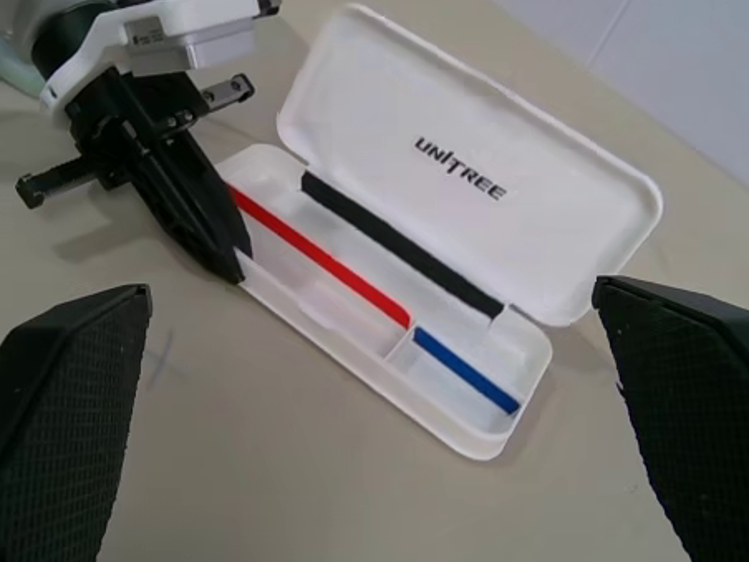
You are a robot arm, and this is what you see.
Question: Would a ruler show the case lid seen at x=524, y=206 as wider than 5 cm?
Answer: yes

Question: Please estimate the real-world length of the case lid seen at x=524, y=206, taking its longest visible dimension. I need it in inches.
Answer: 7.2 in

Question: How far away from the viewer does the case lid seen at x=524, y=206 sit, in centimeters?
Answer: 31.0 cm

